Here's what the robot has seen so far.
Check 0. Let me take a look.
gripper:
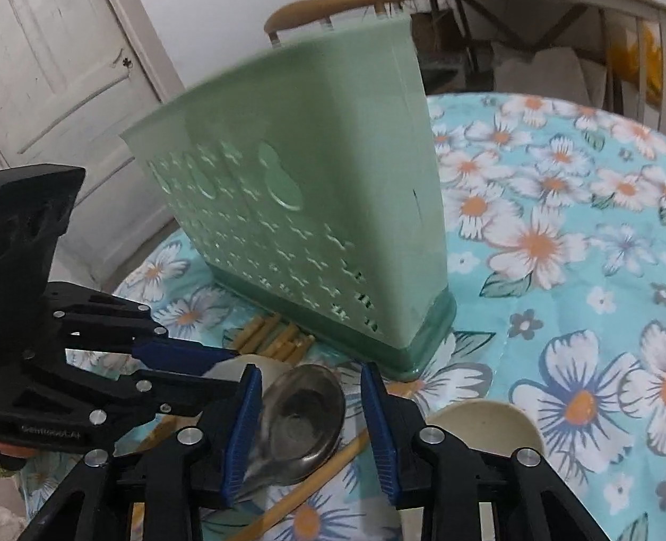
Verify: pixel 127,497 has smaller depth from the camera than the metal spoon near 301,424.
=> Yes
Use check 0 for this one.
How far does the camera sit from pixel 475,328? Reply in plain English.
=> About 15.1 centimeters from the camera.
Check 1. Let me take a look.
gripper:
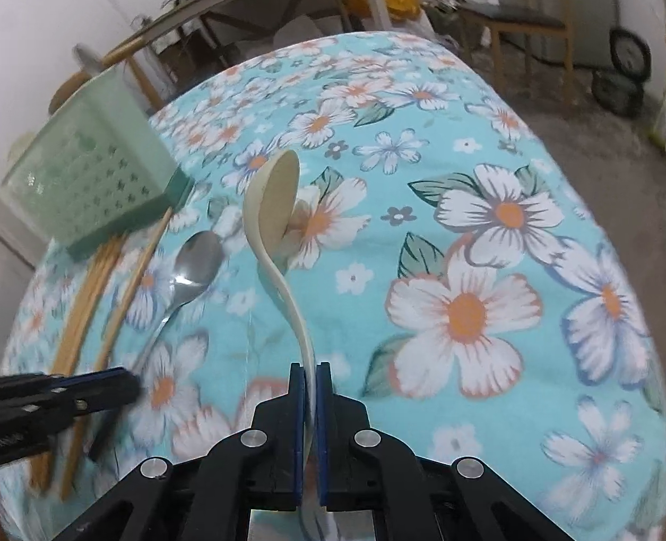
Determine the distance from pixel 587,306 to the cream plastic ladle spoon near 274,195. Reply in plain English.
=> 16.0 centimeters or so.
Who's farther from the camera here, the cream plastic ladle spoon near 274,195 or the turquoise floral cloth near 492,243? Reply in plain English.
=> My answer is the cream plastic ladle spoon.
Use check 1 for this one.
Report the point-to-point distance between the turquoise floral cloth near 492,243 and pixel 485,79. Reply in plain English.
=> 158.8 centimeters or so.
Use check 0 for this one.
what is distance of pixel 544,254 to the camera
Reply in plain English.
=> I'd say 16.3 centimeters.
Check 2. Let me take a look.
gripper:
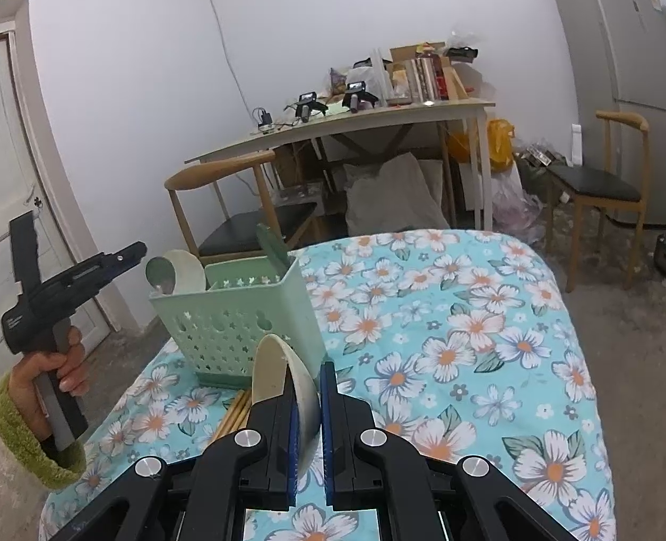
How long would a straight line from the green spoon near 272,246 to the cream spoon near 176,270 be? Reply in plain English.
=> approx 14.7 centimeters
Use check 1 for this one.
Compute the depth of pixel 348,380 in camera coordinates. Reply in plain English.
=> Approximately 12.3 centimeters.
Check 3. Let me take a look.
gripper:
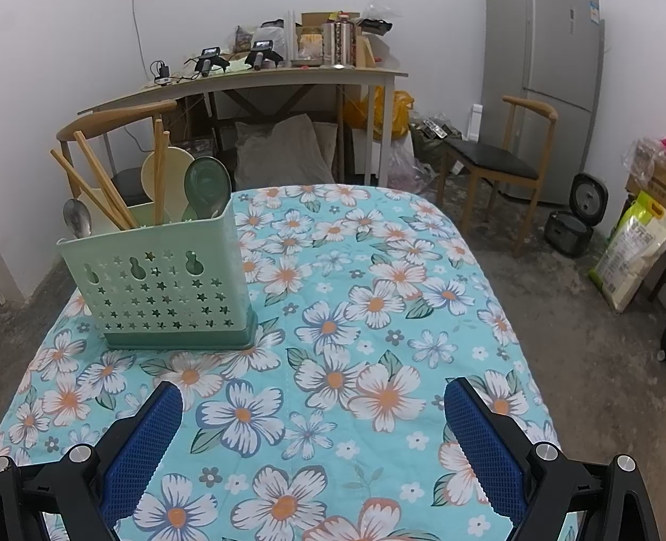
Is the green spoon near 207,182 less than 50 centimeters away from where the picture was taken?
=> Yes
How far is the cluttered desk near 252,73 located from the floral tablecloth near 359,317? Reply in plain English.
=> About 90.4 centimeters, straight-line.
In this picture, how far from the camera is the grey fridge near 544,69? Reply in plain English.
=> About 131.8 centimeters from the camera.
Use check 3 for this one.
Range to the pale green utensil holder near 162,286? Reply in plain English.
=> I'd say 27.0 centimeters.
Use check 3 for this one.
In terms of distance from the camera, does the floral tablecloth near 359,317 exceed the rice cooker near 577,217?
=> No
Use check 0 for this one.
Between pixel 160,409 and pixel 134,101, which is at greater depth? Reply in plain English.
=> Probably pixel 134,101.
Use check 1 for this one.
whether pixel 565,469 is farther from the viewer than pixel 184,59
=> No
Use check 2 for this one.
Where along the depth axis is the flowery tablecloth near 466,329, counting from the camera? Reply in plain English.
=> Approximately 34.7 centimeters.
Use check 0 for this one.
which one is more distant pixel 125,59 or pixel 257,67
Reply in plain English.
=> It's pixel 125,59.
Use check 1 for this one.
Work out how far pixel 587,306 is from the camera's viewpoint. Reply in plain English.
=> Roughly 10.7 centimeters.
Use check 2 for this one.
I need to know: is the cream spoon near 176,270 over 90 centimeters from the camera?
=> No
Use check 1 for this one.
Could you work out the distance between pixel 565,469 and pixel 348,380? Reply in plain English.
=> About 9.3 centimeters apart.
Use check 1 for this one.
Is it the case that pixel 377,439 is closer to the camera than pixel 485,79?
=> Yes
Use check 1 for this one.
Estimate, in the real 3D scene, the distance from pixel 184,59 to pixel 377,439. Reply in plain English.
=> Around 200.3 centimeters.
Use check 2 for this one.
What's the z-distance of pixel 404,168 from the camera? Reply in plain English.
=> Around 154.4 centimeters.
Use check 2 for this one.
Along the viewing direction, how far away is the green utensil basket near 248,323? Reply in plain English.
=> I'd estimate 31.5 centimeters.
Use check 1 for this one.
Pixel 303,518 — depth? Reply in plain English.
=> 9.3 centimeters.
